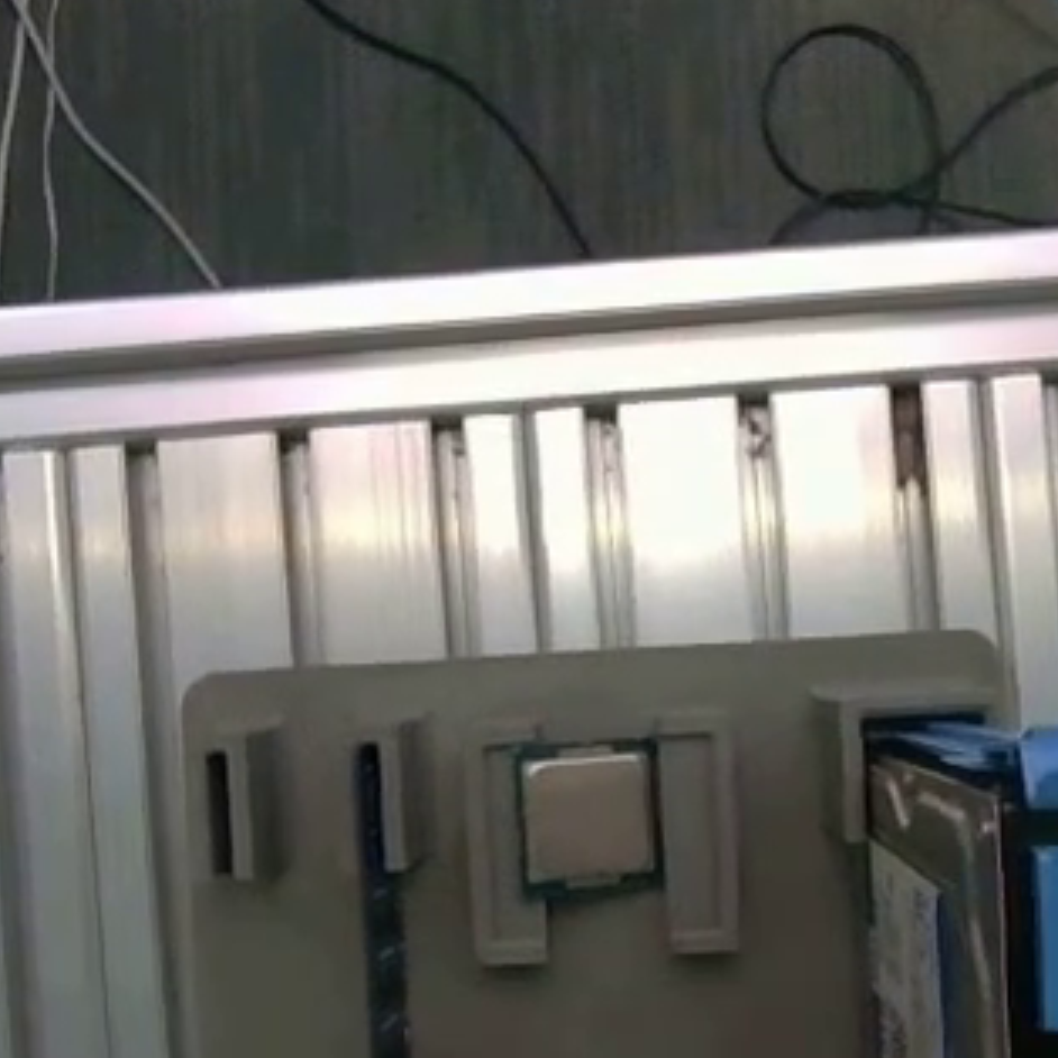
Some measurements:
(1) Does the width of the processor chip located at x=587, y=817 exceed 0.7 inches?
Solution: yes
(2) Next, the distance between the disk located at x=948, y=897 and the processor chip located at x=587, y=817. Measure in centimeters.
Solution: roughly 12.6 centimeters
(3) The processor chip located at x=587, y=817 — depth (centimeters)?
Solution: roughly 32.8 centimeters
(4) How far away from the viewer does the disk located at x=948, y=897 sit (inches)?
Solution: roughly 8.8 inches
